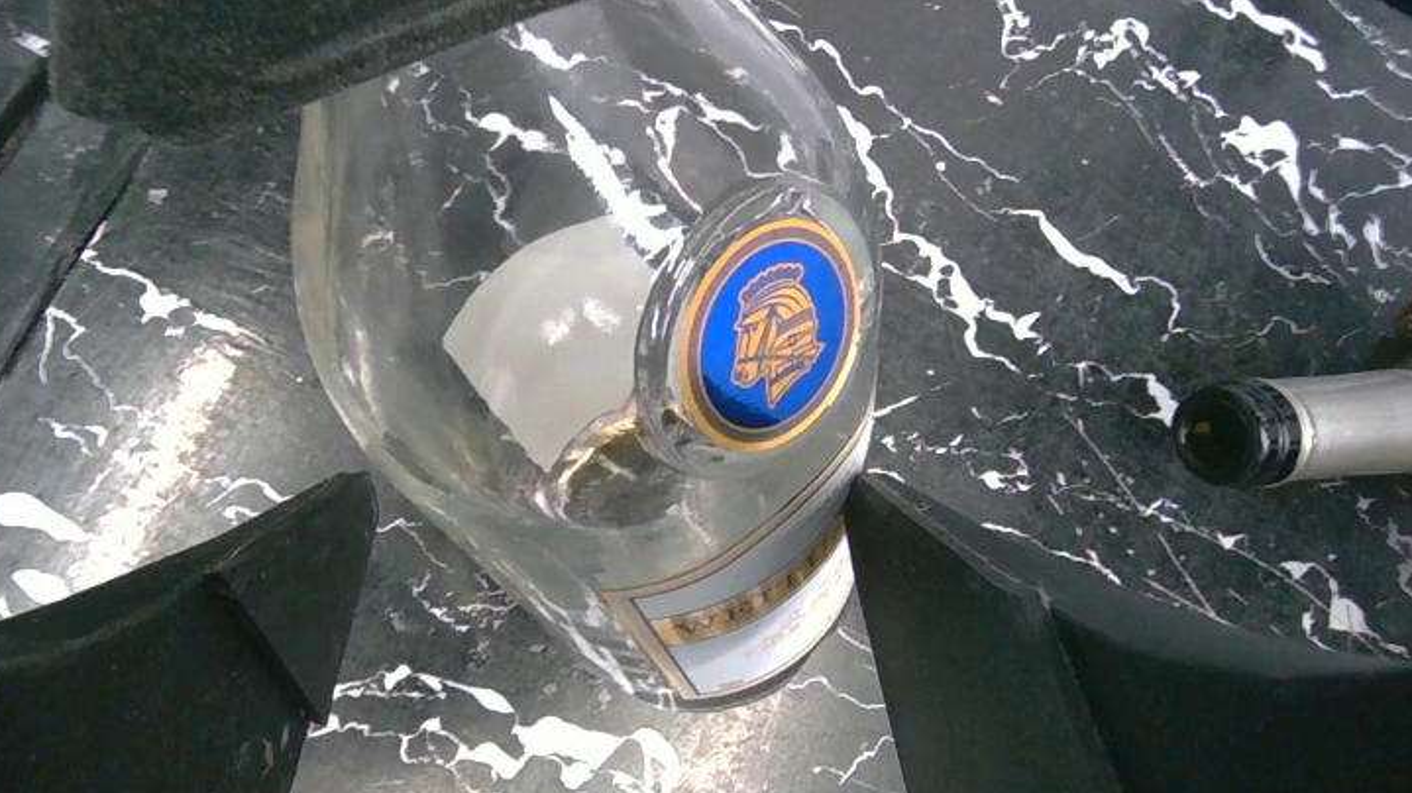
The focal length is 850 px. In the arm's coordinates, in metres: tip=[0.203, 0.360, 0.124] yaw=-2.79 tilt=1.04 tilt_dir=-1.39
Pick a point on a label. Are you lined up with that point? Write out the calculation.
Label: pixel (770, 332)
Where the gripper would land if it went straight down: (607, 488)
Gap right in the image ≈ 0.008 m
Gap up in the image ≈ 0.018 m
Image right, in the arm's axes = (cos(yaw), sin(yaw)) = (cos(-2.79), sin(-2.79)) = (-0.939, -0.344)
Image up, in the arm's axes = (-sin(yaw), cos(yaw)) = (0.344, -0.939)
Move = gap right × image right + gap up × image up = 0.008 × (-0.939, -0.344) + 0.018 × (0.344, -0.939) = (-0.001, -0.020) m
Target = tip + move = (0.203, 0.360) + (-0.001, -0.020) = (0.202, 0.340) m
Length of the move = √((-0.001)² + (-0.020)²) = 0.02002 m
Lined up (within 0.02 m)? 0.02002 ≥ 0.02, so no
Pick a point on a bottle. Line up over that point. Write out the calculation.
Bottle: pixel (1267, 430)
Where the gripper would land if it went straight down: (607, 488)
Gap right in the image ≈ 0.173 m
Gap up in the image ≈ 0.013 m
Image right, in the arm's axes = (cos(yaw), sin(yaw)) = (cos(-2.79), sin(-2.79)) = (-0.939, -0.344)
Image up, in the arm's axes = (-sin(yaw), cos(yaw)) = (0.344, -0.939)
Move = gap right × image right + gap up × image up = 0.173 × (-0.939, -0.344) + 0.013 × (0.344, -0.939) = (-0.158, -0.072) m
Target = tip + move = (0.203, 0.360) + (-0.158, -0.072) = (0.045, 0.288) m
Length of the move = √((-0.158)² + (-0.072)²) = 0.174 m
Lined up before the move (within 0.02 m)? 0.174 ≥ 0.02, so no
